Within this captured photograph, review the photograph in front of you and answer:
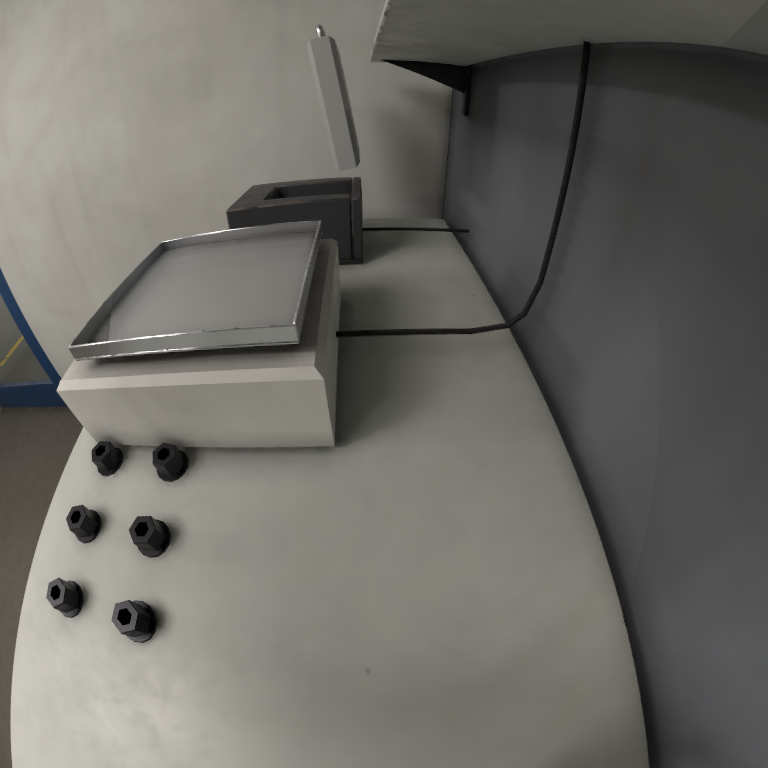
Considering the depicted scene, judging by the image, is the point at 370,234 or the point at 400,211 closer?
the point at 370,234

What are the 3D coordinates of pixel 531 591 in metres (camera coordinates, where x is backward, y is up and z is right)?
(-0.260, -0.187, 0.133)

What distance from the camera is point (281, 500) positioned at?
12.83 inches

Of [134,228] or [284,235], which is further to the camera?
[134,228]

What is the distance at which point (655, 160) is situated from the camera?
0.191m

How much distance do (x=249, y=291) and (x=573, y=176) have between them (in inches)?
15.42

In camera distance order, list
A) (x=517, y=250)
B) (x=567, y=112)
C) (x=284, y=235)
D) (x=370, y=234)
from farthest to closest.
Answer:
(x=370, y=234)
(x=517, y=250)
(x=284, y=235)
(x=567, y=112)

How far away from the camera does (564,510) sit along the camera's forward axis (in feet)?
1.038

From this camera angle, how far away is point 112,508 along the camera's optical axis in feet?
0.973

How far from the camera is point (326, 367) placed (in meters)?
0.319

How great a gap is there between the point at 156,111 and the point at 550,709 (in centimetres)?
134.3

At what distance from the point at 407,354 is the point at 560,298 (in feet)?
0.716

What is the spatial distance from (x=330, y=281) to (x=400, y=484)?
9.71 inches

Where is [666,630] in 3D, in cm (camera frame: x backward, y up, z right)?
(-18.0, -21.3, 24.5)

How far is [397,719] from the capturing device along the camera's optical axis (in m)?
0.185

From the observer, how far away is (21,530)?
938mm

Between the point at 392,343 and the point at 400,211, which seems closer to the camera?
the point at 392,343

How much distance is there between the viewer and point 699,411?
18.9 centimetres

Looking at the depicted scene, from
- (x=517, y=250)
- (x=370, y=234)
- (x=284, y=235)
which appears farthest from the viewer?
(x=370, y=234)

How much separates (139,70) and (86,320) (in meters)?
0.974

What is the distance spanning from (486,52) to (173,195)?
90.2 cm

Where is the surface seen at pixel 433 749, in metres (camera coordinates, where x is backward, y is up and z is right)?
(-0.164, -0.283, 0.038)

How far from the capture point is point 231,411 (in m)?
0.316
